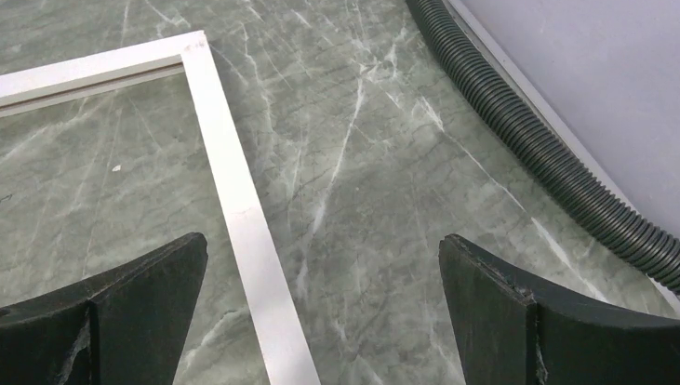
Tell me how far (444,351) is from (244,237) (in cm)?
11.8

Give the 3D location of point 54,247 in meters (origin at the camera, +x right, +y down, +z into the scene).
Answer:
(-0.160, 0.031, 0.223)

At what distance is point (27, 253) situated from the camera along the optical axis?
221 mm

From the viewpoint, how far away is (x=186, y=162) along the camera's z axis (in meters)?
0.25

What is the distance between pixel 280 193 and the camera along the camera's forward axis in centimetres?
24.4

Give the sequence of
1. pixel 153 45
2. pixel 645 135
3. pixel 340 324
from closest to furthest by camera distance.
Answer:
pixel 340 324 < pixel 645 135 < pixel 153 45

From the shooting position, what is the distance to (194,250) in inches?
5.44

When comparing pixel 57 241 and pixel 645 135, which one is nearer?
pixel 57 241

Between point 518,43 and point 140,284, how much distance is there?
0.33m

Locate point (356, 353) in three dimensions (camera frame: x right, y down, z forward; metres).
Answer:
(0.008, 0.080, 0.200)

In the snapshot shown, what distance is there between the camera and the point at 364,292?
0.21 meters

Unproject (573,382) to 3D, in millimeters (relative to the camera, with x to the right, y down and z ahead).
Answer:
(39, 31, 66)

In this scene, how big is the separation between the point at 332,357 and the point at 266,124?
153 mm

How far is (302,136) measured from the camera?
266 mm

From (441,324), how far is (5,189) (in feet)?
0.88

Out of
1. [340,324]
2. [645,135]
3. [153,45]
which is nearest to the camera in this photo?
[340,324]

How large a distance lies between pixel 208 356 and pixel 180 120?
0.506 feet

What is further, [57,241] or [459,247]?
[57,241]

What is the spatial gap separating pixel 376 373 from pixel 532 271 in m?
0.10

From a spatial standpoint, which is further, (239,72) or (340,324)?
(239,72)

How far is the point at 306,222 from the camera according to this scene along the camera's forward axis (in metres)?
0.23

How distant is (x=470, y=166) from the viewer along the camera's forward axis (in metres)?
0.26

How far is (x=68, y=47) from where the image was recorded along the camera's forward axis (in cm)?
30.3
